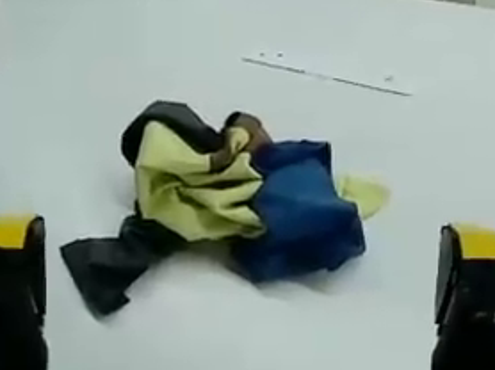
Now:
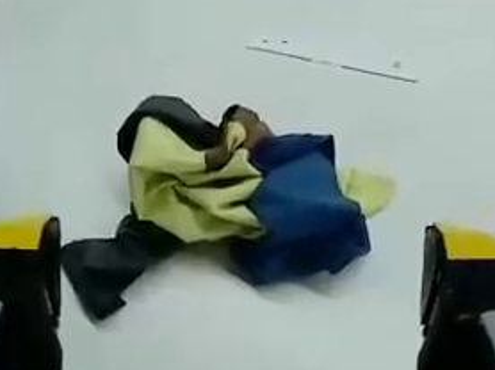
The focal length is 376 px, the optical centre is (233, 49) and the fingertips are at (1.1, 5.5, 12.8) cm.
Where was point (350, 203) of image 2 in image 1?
[348, 204]
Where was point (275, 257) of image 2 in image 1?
[275, 255]
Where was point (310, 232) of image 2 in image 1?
[307, 232]
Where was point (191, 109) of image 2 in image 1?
[194, 114]
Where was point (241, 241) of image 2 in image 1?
[241, 240]
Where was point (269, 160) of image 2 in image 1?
[269, 165]
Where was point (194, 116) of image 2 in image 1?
[197, 121]
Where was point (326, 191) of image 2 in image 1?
[324, 194]
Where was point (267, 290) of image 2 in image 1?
[267, 287]
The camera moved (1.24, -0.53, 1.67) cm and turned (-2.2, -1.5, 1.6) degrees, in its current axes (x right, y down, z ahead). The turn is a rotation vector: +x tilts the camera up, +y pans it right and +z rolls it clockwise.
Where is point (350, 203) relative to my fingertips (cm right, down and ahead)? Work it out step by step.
Same point in image 1: (348, 204)
Lens distortion: large, but it has little effect on this depth
With the camera's turn undone = (348, 204) rotated by (2.2, 1.5, -1.6) degrees = (361, 185)
Disparity in y = 185 - 203 = -18 px
Pixels from centre = 185 - 49 = 136 px
Depth = (focal length * move down - pixels from centre * move ahead) / disparity = (376 * (-0.53) - 136 * 1.67) / (-18) = (-199.28 - 227.12) / (-18) = -426.4 / (-18) = 23.7 cm
Right of the camera ≈ 8.1 cm
Down from the camera ≈ 10.7 cm
From the fingertips = (right, down, depth) - fingertips = (8.1, 10.7, 23.7) - (1.1, 5.5, 12.8) = (7.0, 5.2, 10.9) cm
Between the fingers? no
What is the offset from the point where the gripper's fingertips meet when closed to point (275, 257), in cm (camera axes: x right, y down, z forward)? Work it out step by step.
Same point in image 1: (275, 255)
Lens distortion: large, but it has little effect on this depth
With the camera's turn undone = (275, 255) rotated by (2.2, 1.5, -1.6) degrees = (290, 236)
Disparity in y = 236 - 257 = -21 px
Pixels from centre = 236 - 49 = 187 px
Depth = (focal length * move down - pixels from centre * move ahead) / disparity = (376 * (-0.53) - 187 * 1.67) / (-21) = (-199.28 - 312.29) / (-21) = -511.57 / (-21) = 24.4 cm
Right of the camera ≈ 3.0 cm
Down from the camera ≈ 15.2 cm
From the fingertips = (right, down, depth) - fingertips = (3.0, 15.2, 24.4) - (1.1, 5.5, 12.8) = (1.9, 9.7, 11.6) cm
Between the fingers? no
